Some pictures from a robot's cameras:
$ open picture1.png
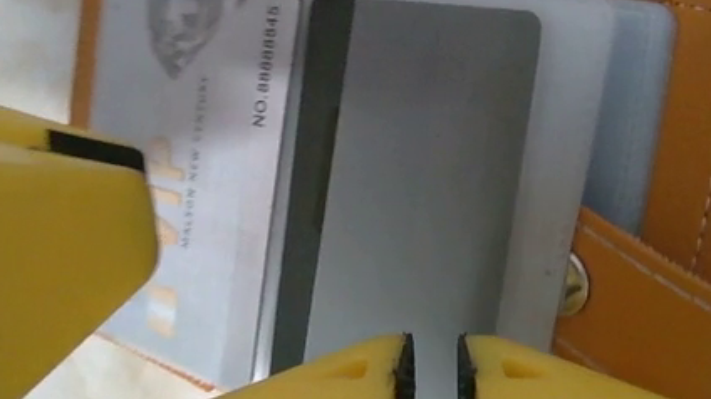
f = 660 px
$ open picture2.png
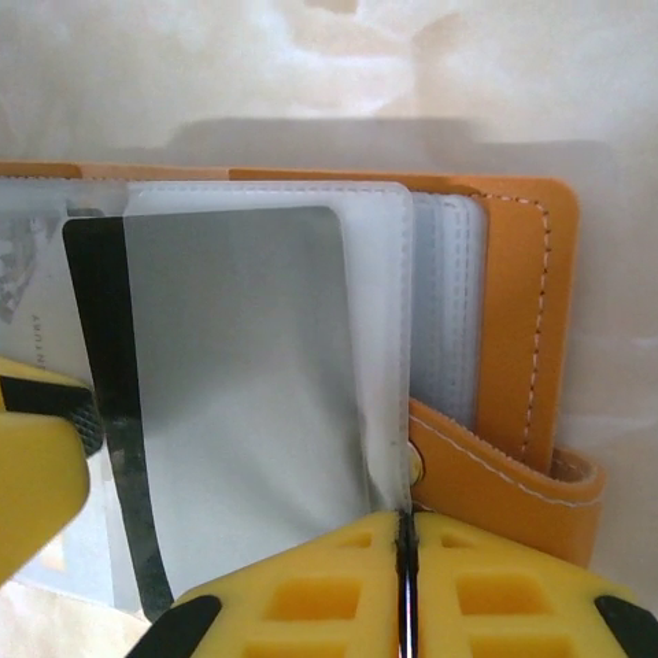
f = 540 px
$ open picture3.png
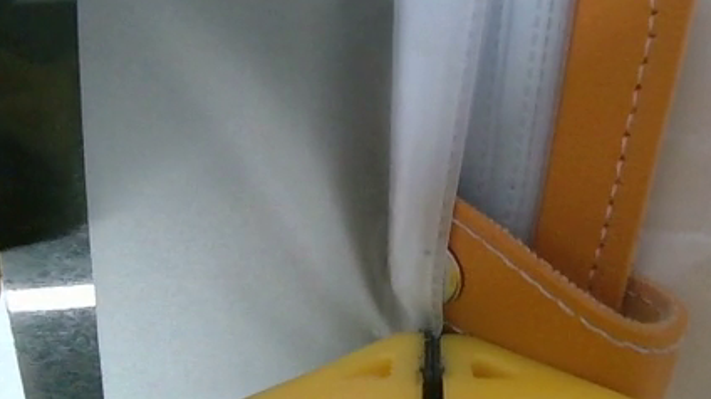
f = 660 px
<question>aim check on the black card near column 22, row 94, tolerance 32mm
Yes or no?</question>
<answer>no</answer>
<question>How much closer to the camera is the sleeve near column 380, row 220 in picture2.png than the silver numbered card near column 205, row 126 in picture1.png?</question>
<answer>62mm</answer>
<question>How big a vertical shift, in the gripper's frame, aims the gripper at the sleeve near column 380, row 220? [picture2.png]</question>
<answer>54mm up</answer>
